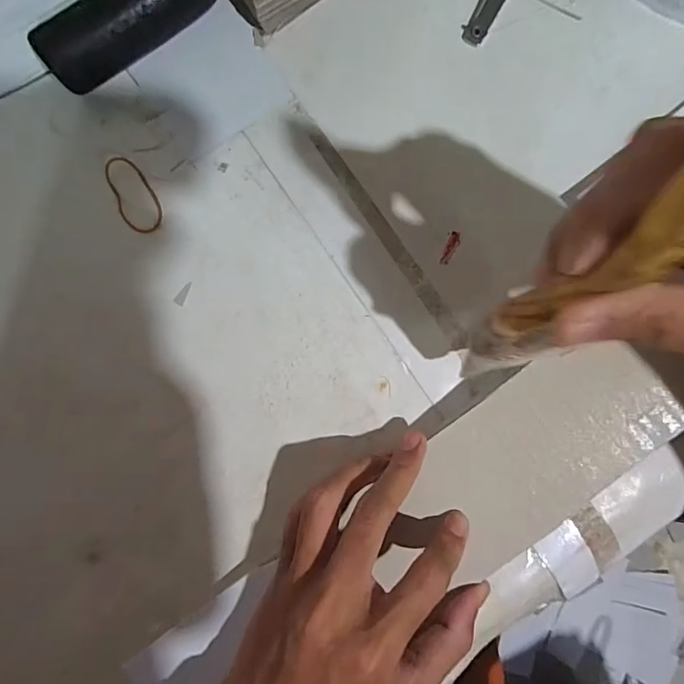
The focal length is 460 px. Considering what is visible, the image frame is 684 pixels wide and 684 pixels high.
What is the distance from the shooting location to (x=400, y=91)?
27.6cm

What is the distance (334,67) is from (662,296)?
9.35 inches

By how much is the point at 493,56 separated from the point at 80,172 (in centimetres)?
26.5

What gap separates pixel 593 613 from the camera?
0.90 m

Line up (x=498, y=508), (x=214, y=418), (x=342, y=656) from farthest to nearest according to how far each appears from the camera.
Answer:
(x=214, y=418) → (x=498, y=508) → (x=342, y=656)

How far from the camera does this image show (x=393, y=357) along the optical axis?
27.4 cm

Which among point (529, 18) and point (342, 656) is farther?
point (529, 18)

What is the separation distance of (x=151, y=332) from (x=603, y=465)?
0.26 meters

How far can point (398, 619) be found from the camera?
0.677 feet

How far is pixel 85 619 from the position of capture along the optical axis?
0.897 feet

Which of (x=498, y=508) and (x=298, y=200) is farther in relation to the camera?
(x=298, y=200)

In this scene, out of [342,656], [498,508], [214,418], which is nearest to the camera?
[342,656]

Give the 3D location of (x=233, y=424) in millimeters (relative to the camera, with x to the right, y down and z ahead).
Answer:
(-63, 48, 276)

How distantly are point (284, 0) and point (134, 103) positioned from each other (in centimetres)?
11.2

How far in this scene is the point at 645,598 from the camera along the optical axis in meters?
0.89

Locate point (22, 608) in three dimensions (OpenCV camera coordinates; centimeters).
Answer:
(-17.6, 14.7, 27.3)

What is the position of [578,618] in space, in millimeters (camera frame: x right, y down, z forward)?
(463, 538, 903)

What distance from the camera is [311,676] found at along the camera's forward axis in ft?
0.68

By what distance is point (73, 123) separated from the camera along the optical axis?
0.936 feet

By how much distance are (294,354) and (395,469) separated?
0.292ft

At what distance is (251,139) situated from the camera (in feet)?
0.92

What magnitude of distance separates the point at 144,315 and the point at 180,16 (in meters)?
0.18

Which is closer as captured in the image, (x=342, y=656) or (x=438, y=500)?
(x=342, y=656)
